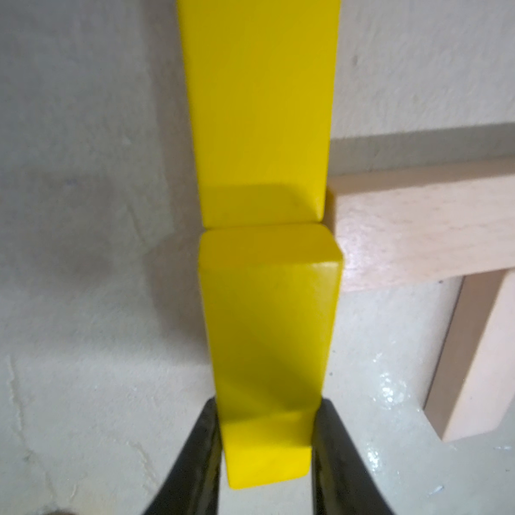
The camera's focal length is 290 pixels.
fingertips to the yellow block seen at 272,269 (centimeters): 5.5
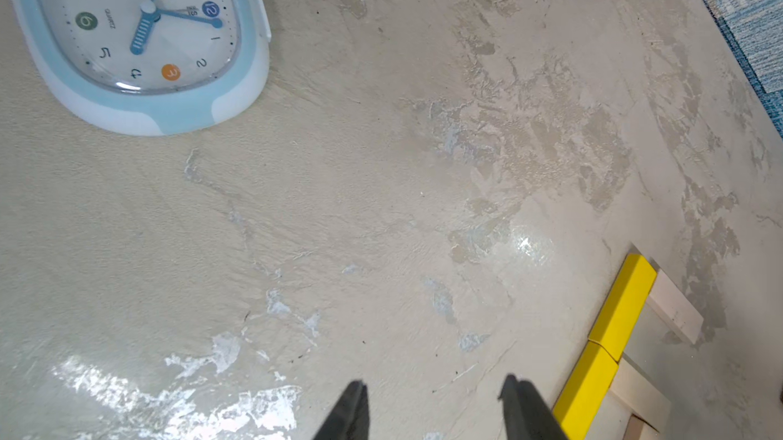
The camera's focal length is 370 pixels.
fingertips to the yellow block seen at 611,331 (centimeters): 29.2
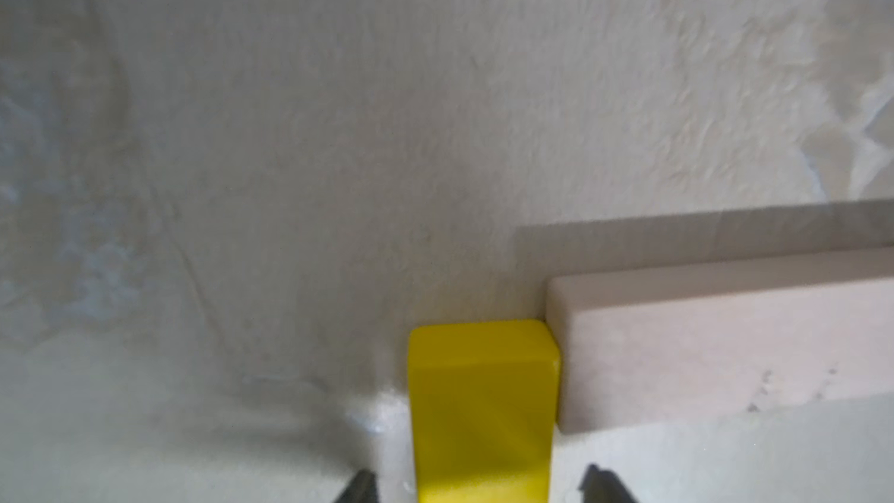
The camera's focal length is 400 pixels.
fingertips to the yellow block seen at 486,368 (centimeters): 3.8
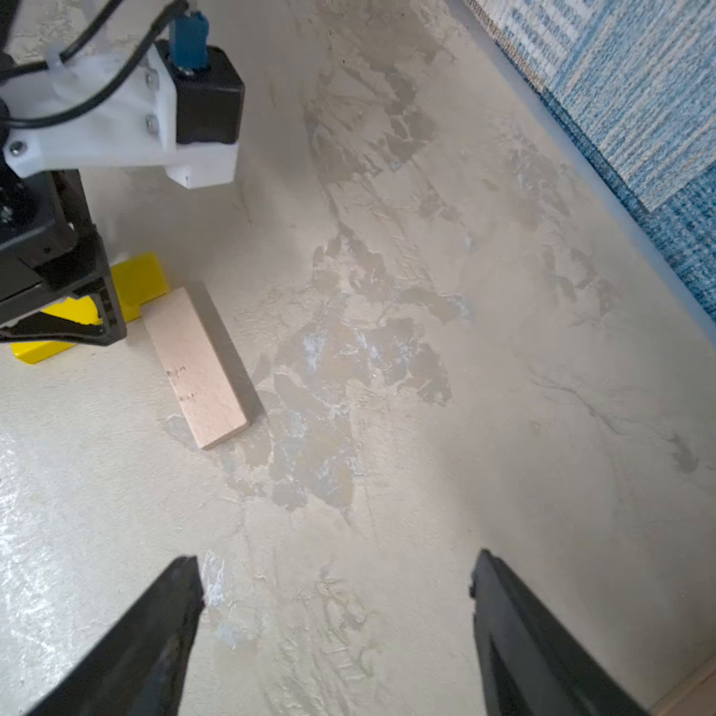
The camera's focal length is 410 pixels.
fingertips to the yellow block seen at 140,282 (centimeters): 21.7
